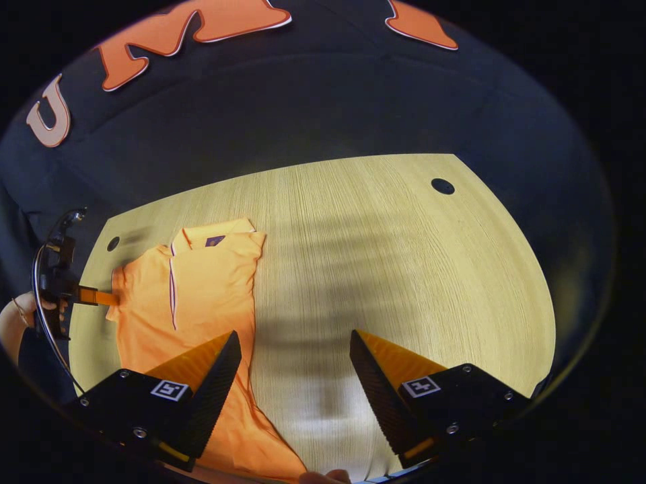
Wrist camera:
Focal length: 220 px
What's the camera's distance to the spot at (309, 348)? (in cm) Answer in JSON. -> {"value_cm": 23.6}
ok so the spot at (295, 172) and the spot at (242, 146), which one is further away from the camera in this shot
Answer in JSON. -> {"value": "spot at (295, 172)"}
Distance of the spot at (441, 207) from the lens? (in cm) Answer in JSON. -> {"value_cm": 36.1}
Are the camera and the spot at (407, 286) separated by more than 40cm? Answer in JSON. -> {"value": false}
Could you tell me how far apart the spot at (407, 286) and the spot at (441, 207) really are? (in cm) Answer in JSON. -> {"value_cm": 19.6}
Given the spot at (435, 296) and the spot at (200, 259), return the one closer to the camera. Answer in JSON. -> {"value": "spot at (435, 296)"}
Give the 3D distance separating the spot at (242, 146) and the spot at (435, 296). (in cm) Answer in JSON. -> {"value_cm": 47.2}
